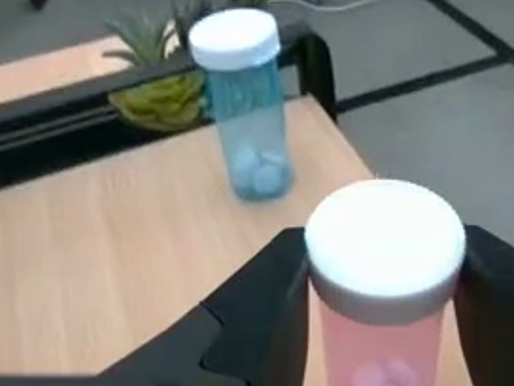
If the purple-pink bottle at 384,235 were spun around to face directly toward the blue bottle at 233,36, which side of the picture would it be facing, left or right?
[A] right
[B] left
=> B
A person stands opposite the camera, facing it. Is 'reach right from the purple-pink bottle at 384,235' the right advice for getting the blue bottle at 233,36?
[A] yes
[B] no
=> A
